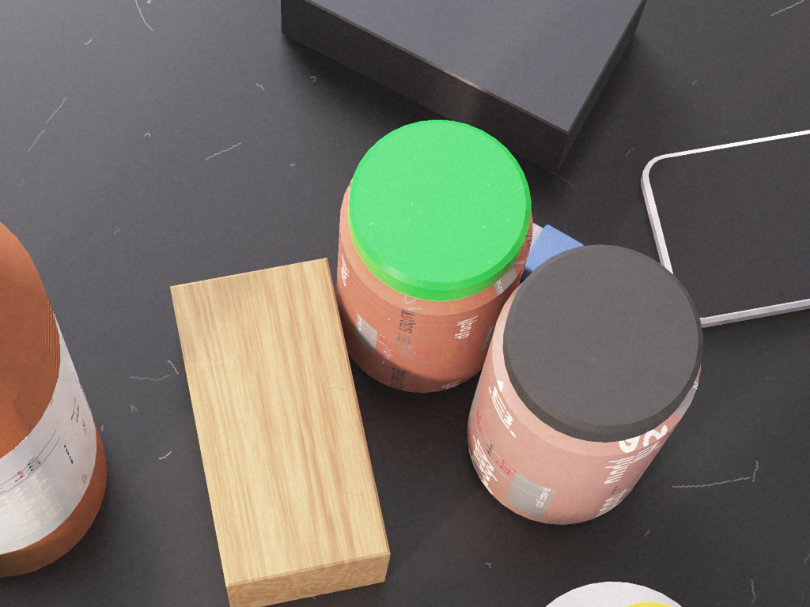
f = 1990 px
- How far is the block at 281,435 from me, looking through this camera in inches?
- 27.2 inches
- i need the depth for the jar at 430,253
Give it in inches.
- 25.4 inches
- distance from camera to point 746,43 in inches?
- 31.8 inches
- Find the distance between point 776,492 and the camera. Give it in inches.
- 29.5 inches
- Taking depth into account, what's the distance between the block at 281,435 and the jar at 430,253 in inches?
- 3.7 inches
